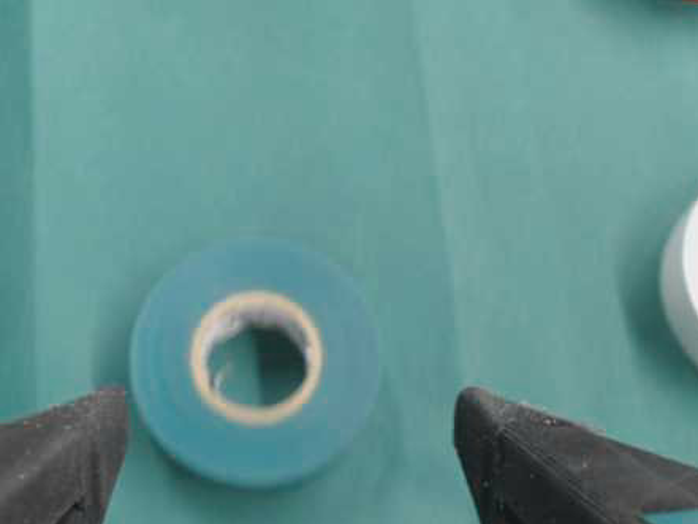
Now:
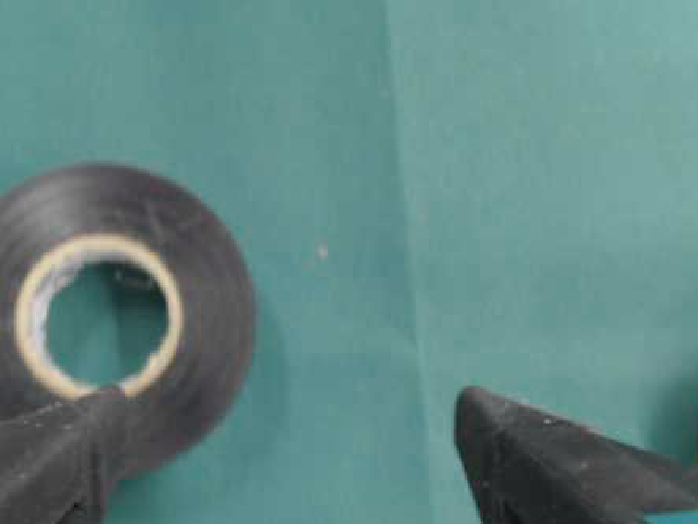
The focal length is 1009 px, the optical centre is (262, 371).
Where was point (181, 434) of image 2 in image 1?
moved
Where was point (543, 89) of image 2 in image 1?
out of view
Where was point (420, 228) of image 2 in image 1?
out of view
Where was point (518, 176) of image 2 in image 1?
out of view
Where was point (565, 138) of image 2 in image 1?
out of view
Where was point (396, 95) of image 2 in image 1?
out of view
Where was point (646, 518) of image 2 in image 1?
on the gripper
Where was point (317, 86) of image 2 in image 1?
out of view
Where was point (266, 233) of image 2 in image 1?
out of view
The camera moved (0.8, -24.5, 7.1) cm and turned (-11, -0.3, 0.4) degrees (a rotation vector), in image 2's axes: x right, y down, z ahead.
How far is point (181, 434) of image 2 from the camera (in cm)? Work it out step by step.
In image 1: it moved, so can't triangulate
Depth by eye ≈ 22.1 cm
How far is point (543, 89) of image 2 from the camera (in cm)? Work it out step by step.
In image 1: out of view, so can't triangulate
Depth by eye ≈ 24.9 cm
